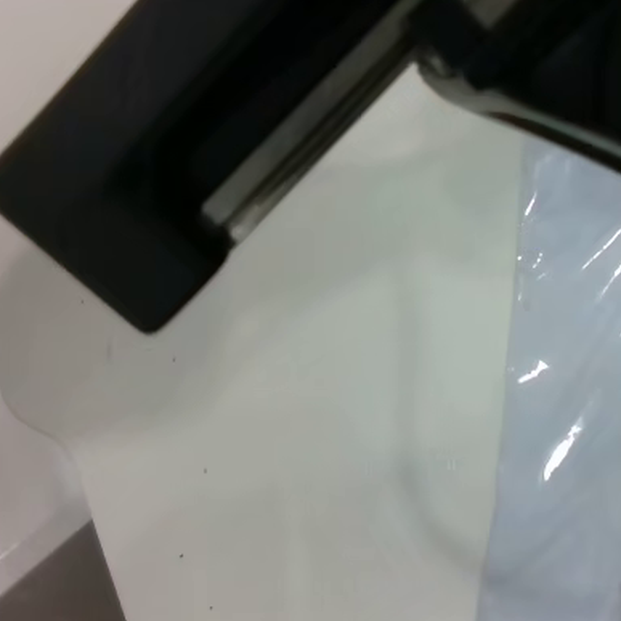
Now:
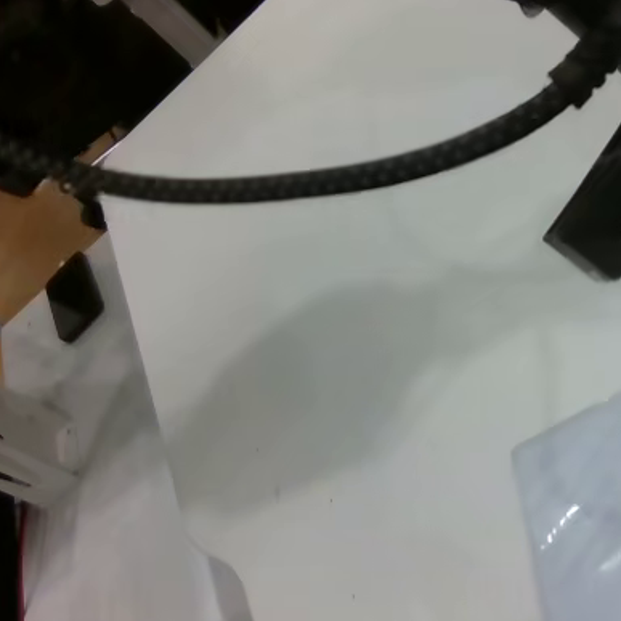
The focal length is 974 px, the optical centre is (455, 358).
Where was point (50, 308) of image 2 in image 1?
out of view
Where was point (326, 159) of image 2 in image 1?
out of view
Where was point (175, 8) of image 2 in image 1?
out of view
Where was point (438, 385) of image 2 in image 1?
[301, 219]
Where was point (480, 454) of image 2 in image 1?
[353, 300]
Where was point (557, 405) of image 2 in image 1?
[444, 238]
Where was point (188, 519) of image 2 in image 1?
[8, 386]
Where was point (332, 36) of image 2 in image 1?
out of view
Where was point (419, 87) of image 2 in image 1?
out of view
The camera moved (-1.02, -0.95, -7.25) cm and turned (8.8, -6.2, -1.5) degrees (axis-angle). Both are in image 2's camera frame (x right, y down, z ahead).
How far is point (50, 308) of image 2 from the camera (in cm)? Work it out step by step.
In image 1: out of view, so can't triangulate
Depth by eye ≈ 127.8 cm
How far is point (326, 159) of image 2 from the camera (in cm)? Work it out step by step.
In image 1: out of view, so can't triangulate
Depth by eye ≈ 60.4 cm
